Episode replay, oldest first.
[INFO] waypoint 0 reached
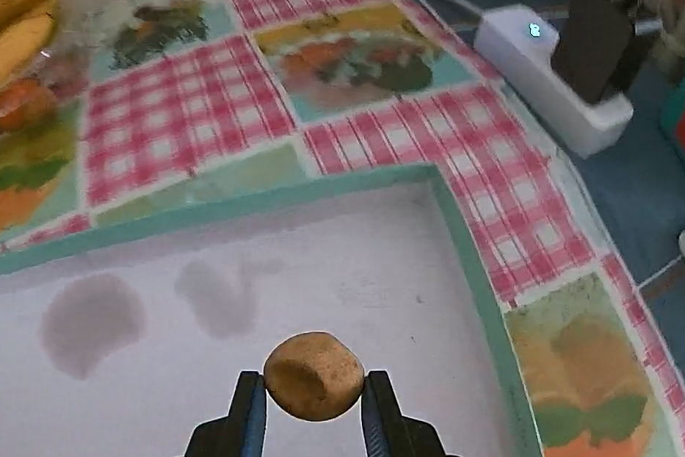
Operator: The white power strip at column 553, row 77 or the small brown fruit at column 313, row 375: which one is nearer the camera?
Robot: The small brown fruit.
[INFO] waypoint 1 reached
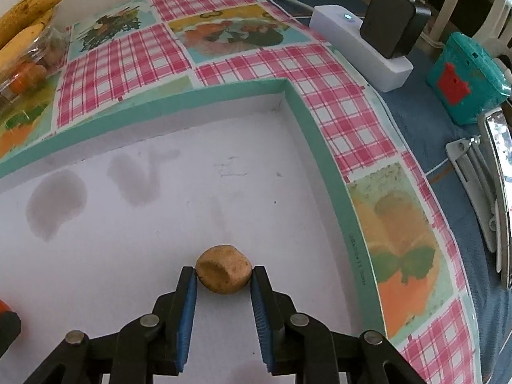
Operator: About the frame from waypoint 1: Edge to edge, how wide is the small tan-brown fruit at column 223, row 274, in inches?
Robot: 1.0 inches.
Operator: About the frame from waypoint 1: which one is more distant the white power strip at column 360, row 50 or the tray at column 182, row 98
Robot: The white power strip.
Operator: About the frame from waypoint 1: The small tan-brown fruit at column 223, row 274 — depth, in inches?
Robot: 4.4 inches.
